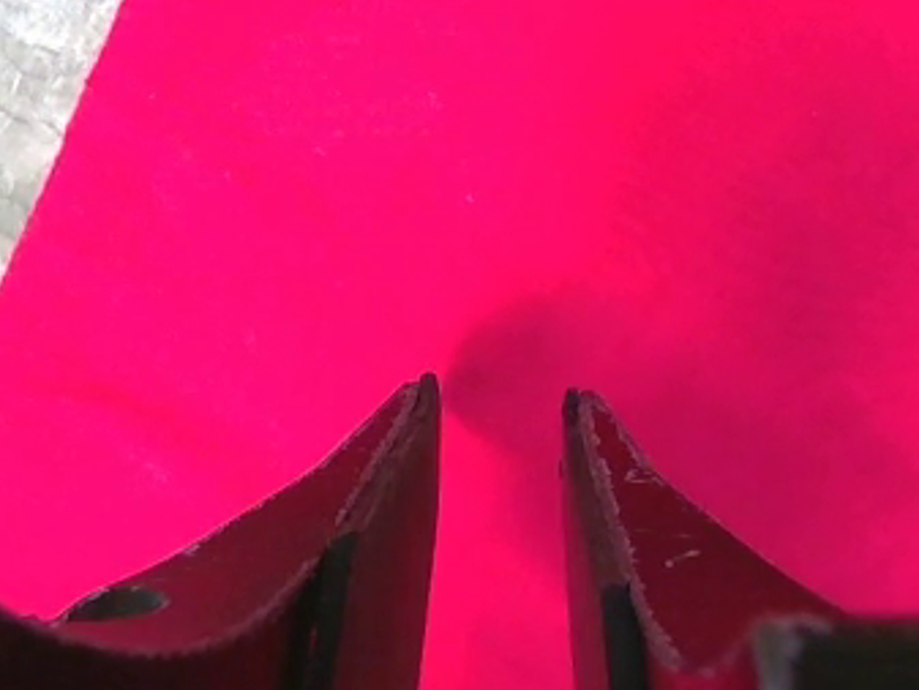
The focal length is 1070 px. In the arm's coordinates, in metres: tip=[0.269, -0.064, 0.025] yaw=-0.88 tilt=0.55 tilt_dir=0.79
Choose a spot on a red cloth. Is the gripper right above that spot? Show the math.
Red cloth: at (852, 50)
Spot straight below the gripper: (509, 368)
Error right in the picture ≈ 0.046 m
Error up in the picture ≈ 0.049 m
Picture right, in the arm's axes = (cos(yaw), sin(yaw)) = (cos(-0.88), sin(-0.88)) = (0.637, -0.771)
Picture up, in the arm's axes = (-sin(yaw), cos(yaw)) = (0.771, 0.637)
Move = error right * picture right + error up * picture up = 0.046 * (0.637, -0.771) + 0.049 * (0.771, 0.637) = (0.067, -0.004) m
Goal = tip + move = (0.269, -0.064) + (0.067, -0.004) = (0.336, -0.068) m
Distance to move = sqrt(0.067^2 + (-0.004)^2) = 0.067 m
Lined up (within 0.02 m)? 0.067 >= 0.02, so no
